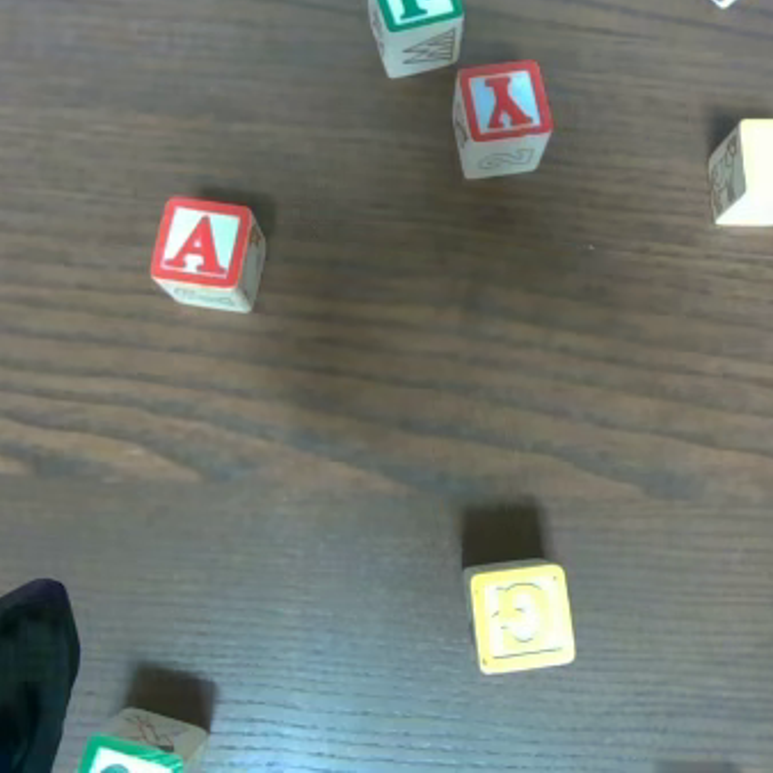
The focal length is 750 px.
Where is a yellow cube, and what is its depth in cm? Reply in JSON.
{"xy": [513, 591], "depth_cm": 23.3}
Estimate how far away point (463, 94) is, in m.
0.268
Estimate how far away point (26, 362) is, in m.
0.269
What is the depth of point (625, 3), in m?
0.312
